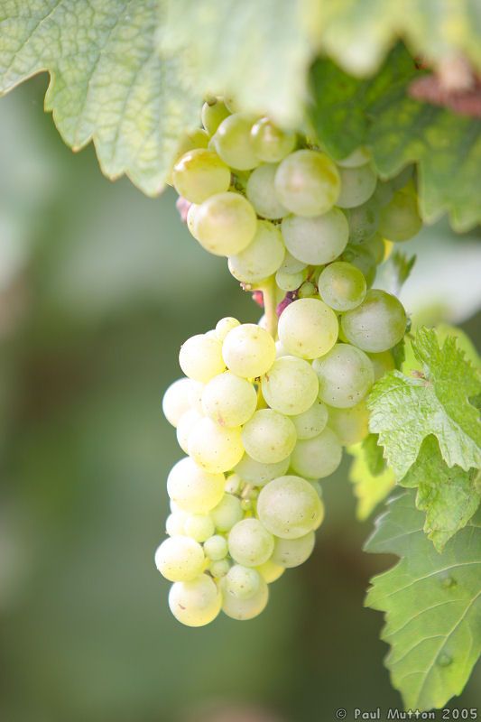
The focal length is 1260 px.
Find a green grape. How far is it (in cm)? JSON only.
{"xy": [290, 507], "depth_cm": 30.9}
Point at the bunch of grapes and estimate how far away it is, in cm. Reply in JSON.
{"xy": [274, 363], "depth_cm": 30.7}
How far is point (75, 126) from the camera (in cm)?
30.0
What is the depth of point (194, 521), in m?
0.320
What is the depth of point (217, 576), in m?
0.320
